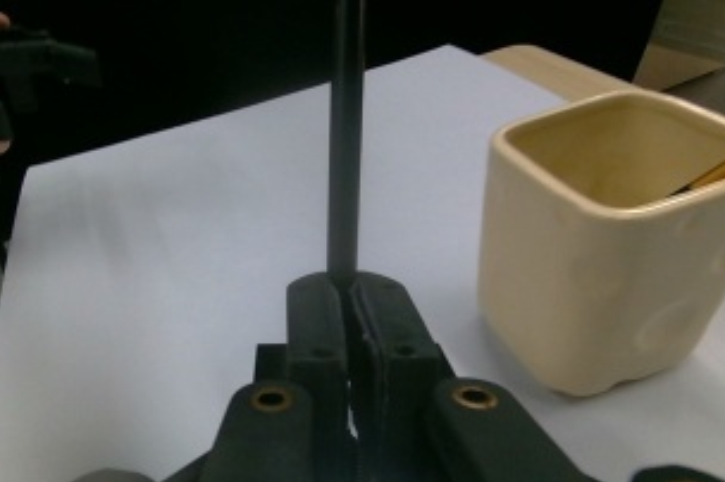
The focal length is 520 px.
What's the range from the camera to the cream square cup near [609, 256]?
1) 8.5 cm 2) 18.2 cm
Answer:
2
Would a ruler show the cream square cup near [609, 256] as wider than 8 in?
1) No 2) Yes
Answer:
1
